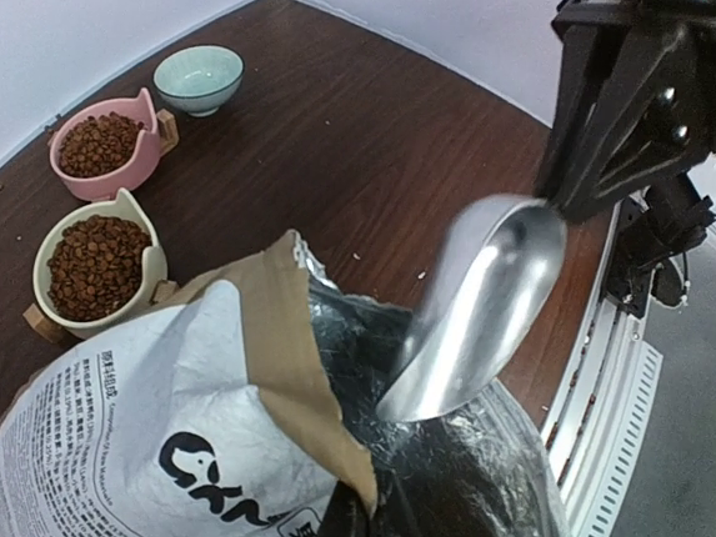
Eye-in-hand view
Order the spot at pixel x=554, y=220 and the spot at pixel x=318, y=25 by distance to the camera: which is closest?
The spot at pixel x=554, y=220.

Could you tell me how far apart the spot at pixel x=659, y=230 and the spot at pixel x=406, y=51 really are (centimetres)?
Around 46.8 centimeters.

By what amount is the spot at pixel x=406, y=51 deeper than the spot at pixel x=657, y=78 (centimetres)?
Around 51.3 centimeters.

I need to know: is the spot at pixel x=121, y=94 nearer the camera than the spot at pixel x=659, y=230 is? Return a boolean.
False

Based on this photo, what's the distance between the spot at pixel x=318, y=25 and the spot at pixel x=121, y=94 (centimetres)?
Around 34.0 centimeters.

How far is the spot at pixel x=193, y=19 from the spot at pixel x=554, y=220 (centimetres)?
Around 70.2 centimeters.

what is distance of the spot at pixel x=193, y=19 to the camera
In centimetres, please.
Around 59.6 centimeters.

